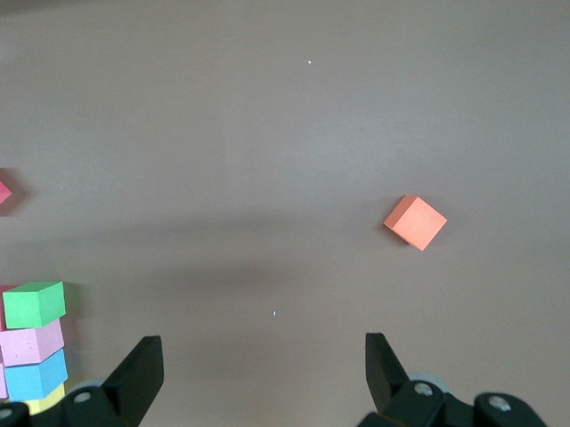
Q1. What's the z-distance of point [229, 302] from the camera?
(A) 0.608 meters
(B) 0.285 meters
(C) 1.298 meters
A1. (A) 0.608 meters

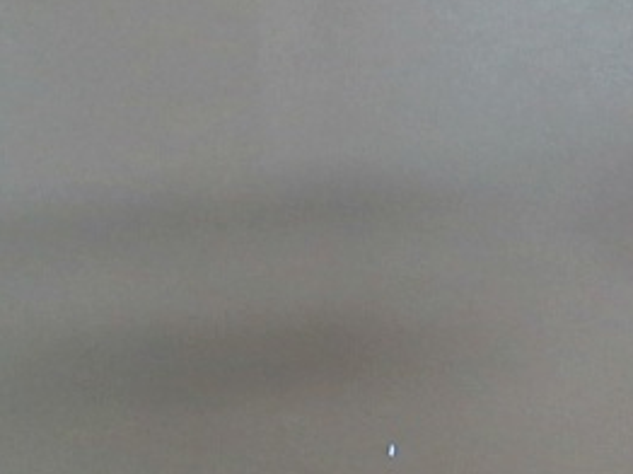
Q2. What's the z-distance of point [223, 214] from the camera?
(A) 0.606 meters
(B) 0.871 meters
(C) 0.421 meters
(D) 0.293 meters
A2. (A) 0.606 meters

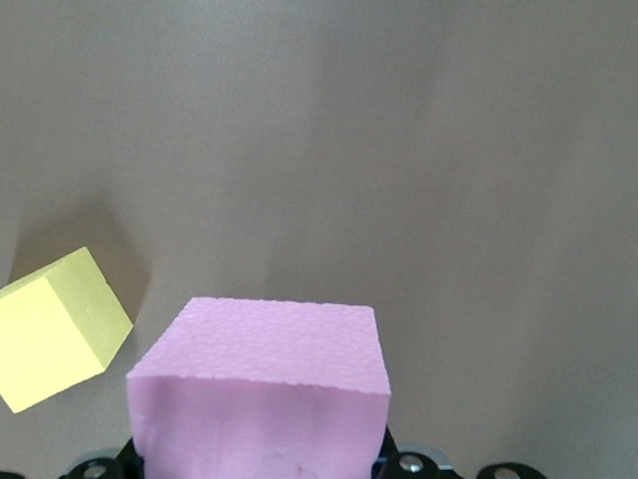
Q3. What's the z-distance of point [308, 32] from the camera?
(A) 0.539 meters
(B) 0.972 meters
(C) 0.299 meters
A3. (C) 0.299 meters

